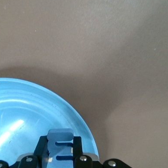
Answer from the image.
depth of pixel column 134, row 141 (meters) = 0.204
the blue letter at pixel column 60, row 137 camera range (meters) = 0.148
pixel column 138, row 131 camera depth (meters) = 0.202
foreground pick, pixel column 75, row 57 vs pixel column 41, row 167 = pixel column 41, row 167
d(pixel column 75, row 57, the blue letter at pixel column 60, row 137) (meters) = 0.087
